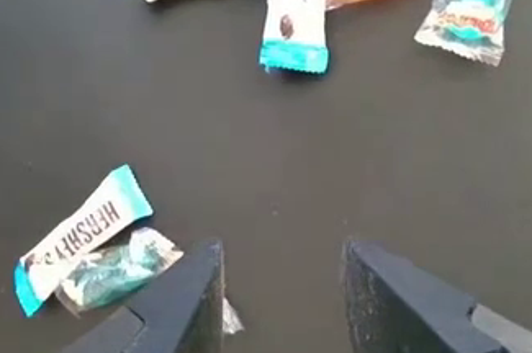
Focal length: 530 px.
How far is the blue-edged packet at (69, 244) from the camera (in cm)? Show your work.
Actual size ~ 9.7 cm
Edge pixels: (15, 291), (139, 187)
Size in the image = sqrt((139 - 15)**2 + (291 - 187)**2) = 162 px
Distance = focal length * actual size / size in the image = 530 * 9.7 / 162 = 31.7 cm
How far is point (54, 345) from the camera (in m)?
0.295
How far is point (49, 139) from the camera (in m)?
0.332
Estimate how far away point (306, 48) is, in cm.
26.6
